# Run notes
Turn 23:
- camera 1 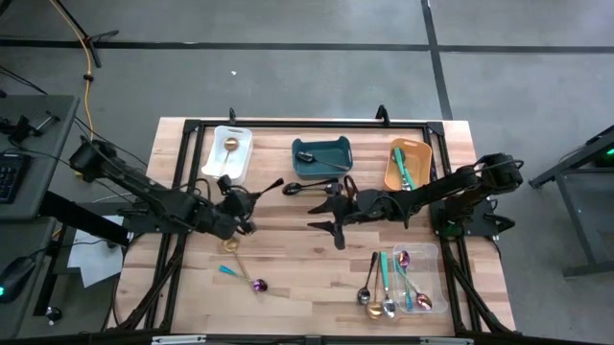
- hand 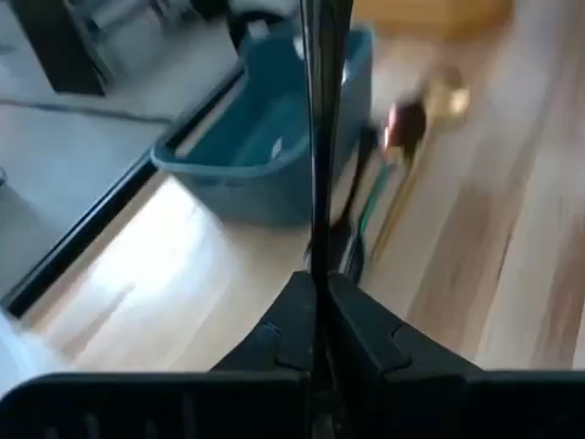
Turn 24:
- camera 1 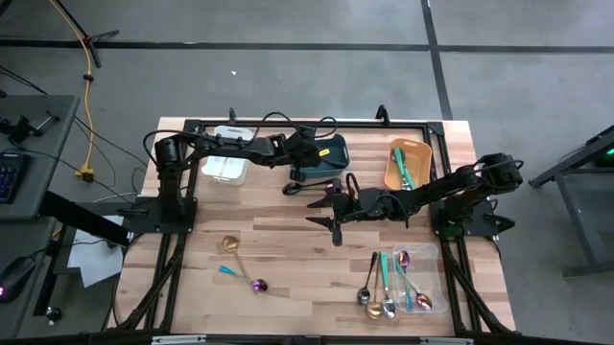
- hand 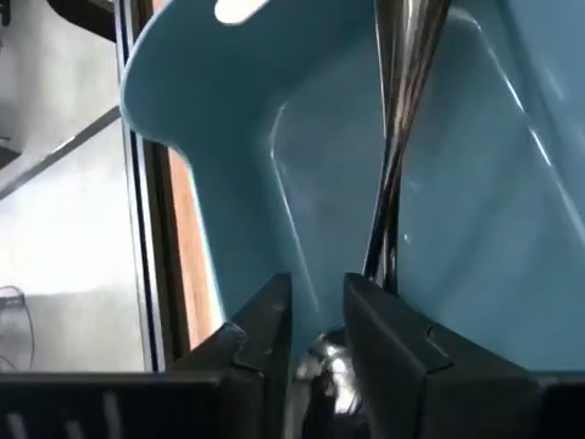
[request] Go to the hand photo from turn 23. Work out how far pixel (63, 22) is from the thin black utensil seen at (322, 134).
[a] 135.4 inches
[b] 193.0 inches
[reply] [a] 135.4 inches
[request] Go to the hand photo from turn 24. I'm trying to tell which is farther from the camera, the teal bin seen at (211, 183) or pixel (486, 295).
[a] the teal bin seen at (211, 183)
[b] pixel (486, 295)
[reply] [a] the teal bin seen at (211, 183)
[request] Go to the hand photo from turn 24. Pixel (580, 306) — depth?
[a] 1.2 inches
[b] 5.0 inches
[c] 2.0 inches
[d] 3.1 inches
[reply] [b] 5.0 inches
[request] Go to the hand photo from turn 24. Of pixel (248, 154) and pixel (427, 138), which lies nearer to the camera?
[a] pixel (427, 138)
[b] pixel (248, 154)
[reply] [a] pixel (427, 138)
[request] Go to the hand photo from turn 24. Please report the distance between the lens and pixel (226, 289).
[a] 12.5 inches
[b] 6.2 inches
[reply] [b] 6.2 inches
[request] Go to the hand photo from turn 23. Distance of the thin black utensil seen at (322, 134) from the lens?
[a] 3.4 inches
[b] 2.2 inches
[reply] [a] 3.4 inches
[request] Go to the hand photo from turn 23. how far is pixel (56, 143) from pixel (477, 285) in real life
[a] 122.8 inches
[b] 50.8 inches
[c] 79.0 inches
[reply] [a] 122.8 inches
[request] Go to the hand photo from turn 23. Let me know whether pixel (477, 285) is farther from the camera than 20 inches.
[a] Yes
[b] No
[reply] [b] No
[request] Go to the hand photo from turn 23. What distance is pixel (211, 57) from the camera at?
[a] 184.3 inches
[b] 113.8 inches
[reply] [b] 113.8 inches
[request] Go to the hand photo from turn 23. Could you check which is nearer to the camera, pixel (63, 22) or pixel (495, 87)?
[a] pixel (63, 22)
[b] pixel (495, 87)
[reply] [b] pixel (495, 87)
